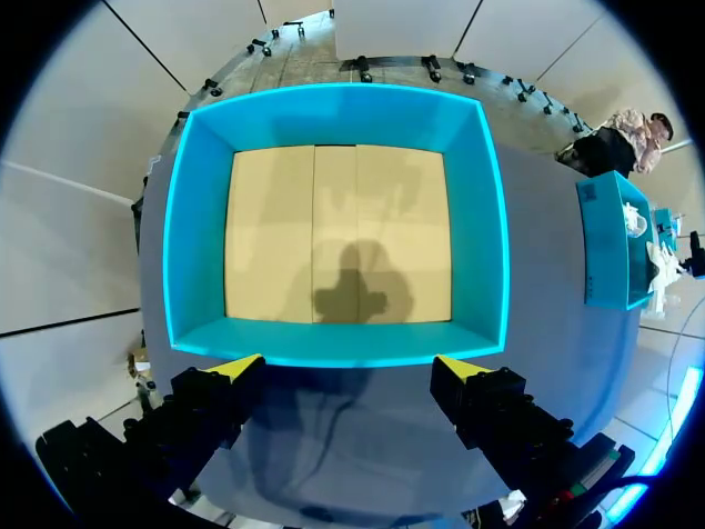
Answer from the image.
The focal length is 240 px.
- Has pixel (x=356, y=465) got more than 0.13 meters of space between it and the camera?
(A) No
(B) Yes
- (B) Yes
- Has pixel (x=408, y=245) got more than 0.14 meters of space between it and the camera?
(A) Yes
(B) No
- (A) Yes
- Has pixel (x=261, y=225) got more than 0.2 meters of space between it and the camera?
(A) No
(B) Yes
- (B) Yes
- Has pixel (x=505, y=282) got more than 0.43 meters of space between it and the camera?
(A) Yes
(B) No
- (B) No
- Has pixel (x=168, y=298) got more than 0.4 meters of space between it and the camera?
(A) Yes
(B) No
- (B) No
